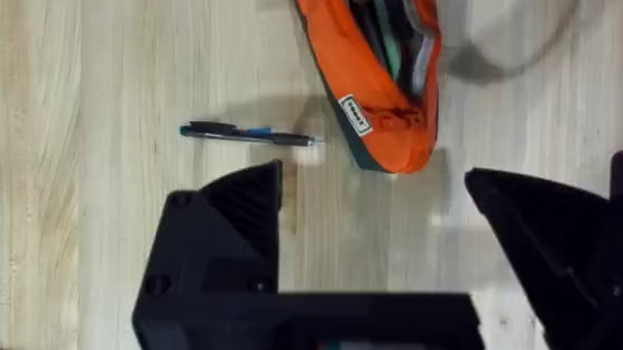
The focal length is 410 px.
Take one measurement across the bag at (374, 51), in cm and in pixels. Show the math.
Real span ≈ 11.0 cm
Endpoints: (318, 70), (439, 30)
Span in the image = √((439 - 318)² + (70 - 30)²) = 127 px
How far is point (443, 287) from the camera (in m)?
0.394
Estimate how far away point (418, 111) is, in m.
0.304
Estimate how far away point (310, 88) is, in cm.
40.1
